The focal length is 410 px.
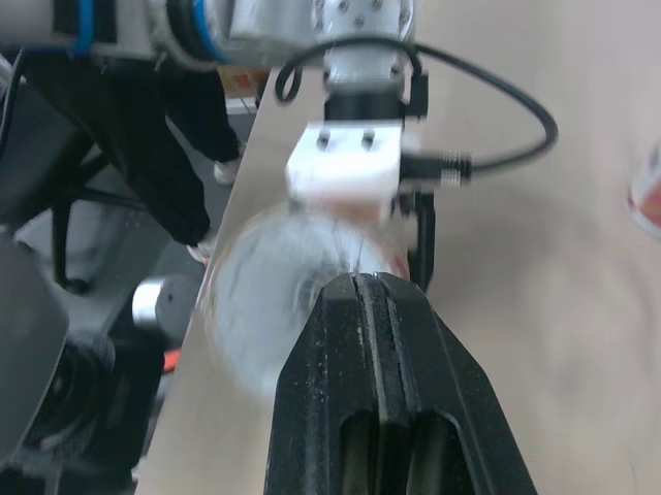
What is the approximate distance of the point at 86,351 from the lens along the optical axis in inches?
12.74

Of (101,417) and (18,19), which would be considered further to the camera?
(101,417)

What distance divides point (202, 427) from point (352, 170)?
191 millimetres

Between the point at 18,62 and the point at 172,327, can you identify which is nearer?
the point at 18,62

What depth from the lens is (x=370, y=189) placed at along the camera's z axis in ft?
0.509

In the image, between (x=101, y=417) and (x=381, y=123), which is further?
(x=101, y=417)

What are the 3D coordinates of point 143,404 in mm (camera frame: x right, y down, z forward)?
(-172, 142, 365)

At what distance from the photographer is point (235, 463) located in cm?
23.5

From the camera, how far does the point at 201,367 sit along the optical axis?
26.8 centimetres

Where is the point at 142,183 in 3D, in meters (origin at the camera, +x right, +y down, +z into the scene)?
(-0.423, -0.145, 0.896)

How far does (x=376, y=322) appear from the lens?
6.9 centimetres

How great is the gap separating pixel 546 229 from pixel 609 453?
0.135 metres

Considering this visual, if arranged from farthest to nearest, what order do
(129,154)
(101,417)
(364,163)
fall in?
1. (129,154)
2. (101,417)
3. (364,163)

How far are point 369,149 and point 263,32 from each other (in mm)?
113

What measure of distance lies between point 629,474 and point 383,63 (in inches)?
9.36

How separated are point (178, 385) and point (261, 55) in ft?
0.701

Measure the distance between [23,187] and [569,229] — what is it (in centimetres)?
104.7

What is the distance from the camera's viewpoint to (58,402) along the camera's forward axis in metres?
0.290

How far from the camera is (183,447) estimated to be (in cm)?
24.5

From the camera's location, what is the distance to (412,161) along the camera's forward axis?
0.171 meters

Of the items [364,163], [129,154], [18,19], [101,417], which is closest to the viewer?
[364,163]

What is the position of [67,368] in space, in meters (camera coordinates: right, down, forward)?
(-0.197, 0.090, 0.299)

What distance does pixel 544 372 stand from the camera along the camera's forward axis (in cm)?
22.8
